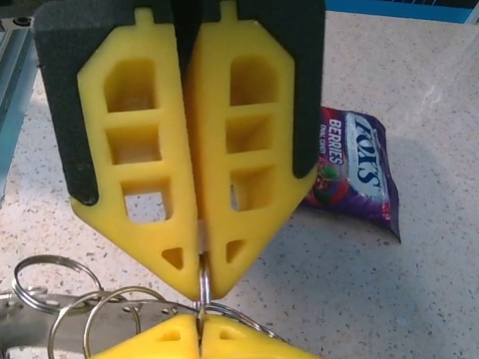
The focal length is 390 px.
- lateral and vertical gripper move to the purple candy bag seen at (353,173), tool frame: right 0.125 meters; down 0.052 meters
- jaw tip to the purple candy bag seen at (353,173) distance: 0.257 meters
